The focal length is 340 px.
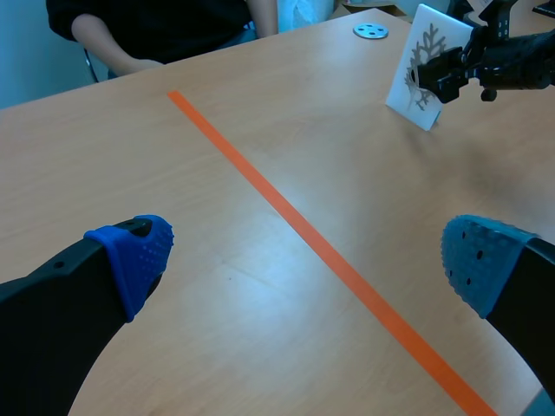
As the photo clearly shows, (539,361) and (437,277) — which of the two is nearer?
(539,361)

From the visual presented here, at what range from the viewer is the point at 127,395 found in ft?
0.892

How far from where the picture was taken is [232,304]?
32.5 centimetres

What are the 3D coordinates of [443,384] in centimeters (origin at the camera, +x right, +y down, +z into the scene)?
(13.8, 14.3, 28.5)

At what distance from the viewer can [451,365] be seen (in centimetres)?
29.6

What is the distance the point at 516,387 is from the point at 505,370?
0.047 ft

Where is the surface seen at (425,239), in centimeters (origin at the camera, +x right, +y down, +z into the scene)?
(16.3, 2.8, 38.3)

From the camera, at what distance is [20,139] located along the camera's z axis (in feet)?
1.521

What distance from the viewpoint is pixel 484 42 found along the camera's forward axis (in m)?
0.389

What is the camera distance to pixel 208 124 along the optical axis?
0.501 metres

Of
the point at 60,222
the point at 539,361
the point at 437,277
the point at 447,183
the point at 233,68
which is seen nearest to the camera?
the point at 539,361

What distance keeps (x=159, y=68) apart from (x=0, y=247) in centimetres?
39.0

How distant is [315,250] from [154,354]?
0.184 m

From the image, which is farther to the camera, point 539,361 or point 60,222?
point 60,222

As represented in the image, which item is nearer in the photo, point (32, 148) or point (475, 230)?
point (475, 230)

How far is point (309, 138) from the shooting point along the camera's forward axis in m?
0.491

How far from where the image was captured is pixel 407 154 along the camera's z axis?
1.568 ft

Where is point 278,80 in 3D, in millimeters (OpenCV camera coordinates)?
(-3, -235, 590)

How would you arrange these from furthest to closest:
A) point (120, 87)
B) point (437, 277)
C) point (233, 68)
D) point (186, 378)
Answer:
1. point (233, 68)
2. point (120, 87)
3. point (437, 277)
4. point (186, 378)

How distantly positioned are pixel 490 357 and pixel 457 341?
0.029 m

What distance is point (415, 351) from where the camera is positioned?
303mm

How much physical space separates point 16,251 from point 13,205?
0.070 meters

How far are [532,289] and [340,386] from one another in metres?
0.238
